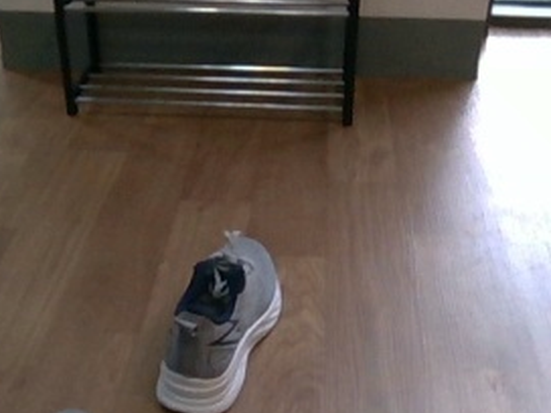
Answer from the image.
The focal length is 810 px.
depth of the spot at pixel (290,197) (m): 1.188
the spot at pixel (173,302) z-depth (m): 0.957
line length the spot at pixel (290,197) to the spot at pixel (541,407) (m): 0.495
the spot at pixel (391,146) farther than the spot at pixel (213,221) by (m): 0.232
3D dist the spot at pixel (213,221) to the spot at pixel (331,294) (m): 0.228
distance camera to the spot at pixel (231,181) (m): 1.232
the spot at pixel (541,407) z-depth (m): 0.818
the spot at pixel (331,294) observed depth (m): 0.974
